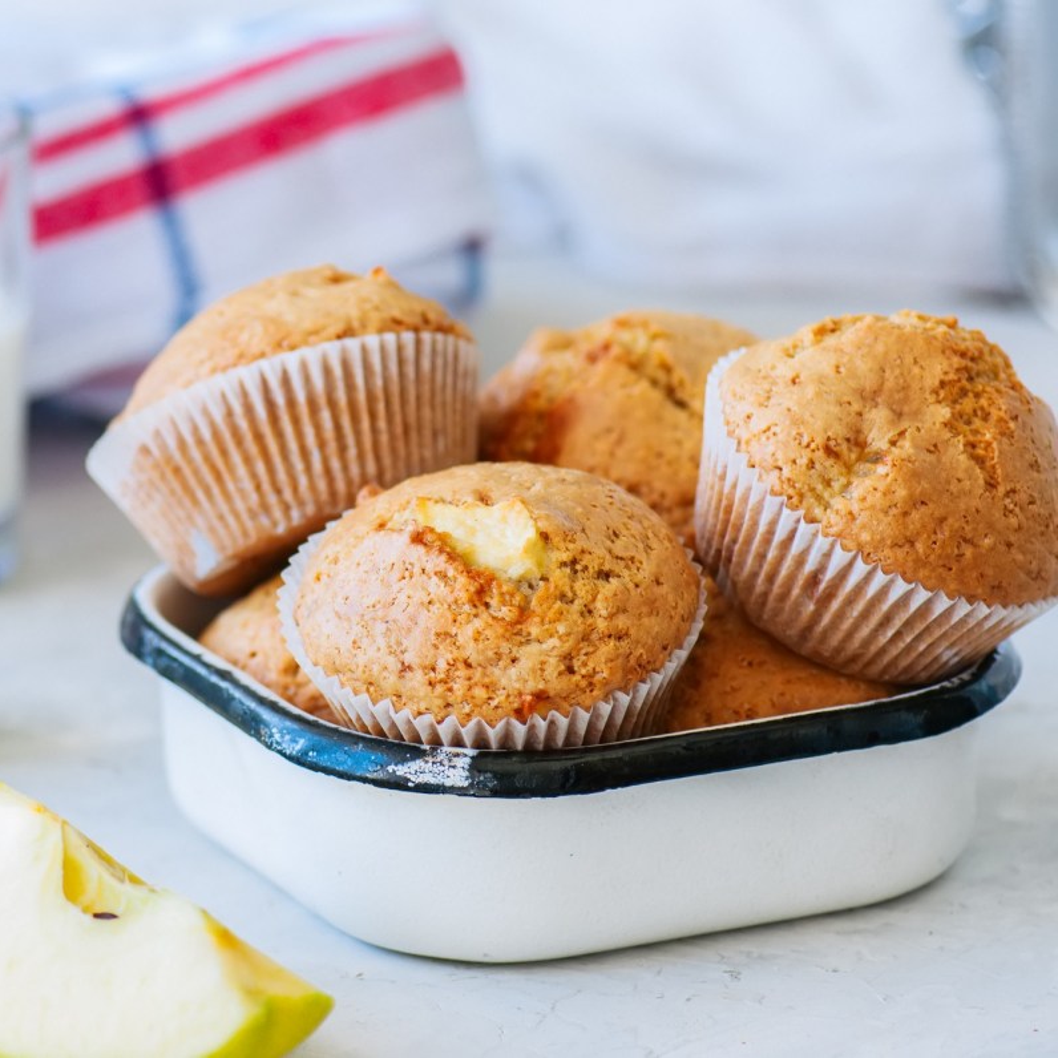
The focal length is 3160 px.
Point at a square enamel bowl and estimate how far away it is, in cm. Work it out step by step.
Pixel: (562, 811)
Edge pixels: (173, 792), (964, 830)
Apparent size = √((964 - 173)² + (830 - 792)²) = 792 px
Physical size ≈ 12.7 cm
Depth = focal length × physical size / apparent size = 3160 × 12.7 / 792 = 50.7 cm
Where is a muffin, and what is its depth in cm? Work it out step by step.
Pixel: (493, 610)
Edge pixels: (283, 613), (701, 604)
Apparent size = √((701 - 283)² + (613 - 604)²) = 418 px
Physical size ≈ 6.5 cm
Depth = focal length × physical size / apparent size = 3160 × 6.5 / 418 = 49.1 cm
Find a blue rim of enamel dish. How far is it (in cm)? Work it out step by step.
Pixel: (534, 764)
Edge pixels: (126, 643), (1001, 701)
Apparent size = √((1001 - 126)² + (701 - 643)²) = 877 px
Physical size ≈ 13.8 cm
Depth = focal length × physical size / apparent size = 3160 × 13.8 / 877 = 49.7 cm
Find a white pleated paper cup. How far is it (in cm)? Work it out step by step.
Pixel: (477, 730)
Edge pixels: (299, 666), (659, 717)
Apparent size = √((659 - 299)² + (717 - 666)²) = 364 px
Physical size ≈ 5.7 cm
Depth = focal length × physical size / apparent size = 3160 × 5.7 / 364 = 49.5 cm
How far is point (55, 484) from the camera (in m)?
0.767
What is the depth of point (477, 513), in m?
0.496
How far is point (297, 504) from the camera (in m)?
0.550
